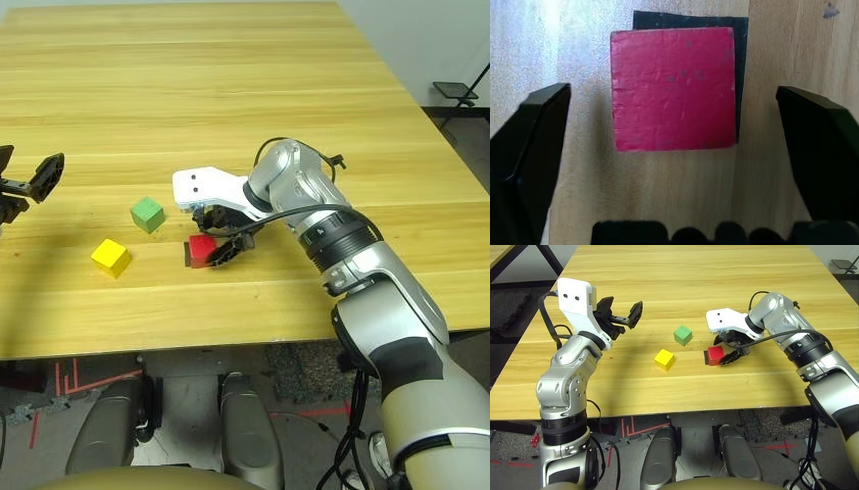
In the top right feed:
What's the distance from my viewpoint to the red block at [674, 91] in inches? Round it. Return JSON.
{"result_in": 5}
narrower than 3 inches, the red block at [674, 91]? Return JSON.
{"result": true}
